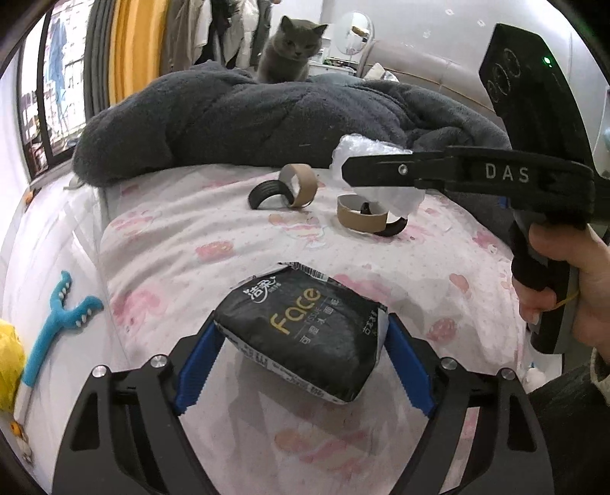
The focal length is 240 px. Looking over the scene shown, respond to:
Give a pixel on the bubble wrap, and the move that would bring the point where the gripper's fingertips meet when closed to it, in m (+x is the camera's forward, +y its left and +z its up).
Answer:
(396, 194), offset (-0.003, -0.055, 0.069)

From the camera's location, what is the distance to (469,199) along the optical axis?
322 mm

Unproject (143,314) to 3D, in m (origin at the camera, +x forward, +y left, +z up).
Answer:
(0.139, 0.117, -0.046)

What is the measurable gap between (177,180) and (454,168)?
0.926 feet

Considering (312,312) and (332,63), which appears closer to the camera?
(312,312)

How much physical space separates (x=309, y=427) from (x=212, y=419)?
0.053 metres

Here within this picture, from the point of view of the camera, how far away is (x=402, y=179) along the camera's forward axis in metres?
0.108

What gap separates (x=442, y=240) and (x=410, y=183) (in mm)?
174

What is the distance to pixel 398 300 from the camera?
16.2 cm

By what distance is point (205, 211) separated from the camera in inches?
8.25

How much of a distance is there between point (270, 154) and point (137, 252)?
0.218 metres

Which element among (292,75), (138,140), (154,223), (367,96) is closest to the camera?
(154,223)

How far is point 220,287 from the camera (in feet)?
0.501

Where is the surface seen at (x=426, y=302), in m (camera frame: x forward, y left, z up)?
(0.161, -0.096, -0.039)

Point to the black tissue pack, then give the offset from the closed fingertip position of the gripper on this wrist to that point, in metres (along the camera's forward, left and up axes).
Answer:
[305, 331], offset (-0.037, -0.001, 0.002)

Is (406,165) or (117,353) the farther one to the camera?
(117,353)

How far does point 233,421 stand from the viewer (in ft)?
0.322

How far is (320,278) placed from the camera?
0.393 ft

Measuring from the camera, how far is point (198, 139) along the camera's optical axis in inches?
10.34

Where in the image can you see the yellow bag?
[7, 365]
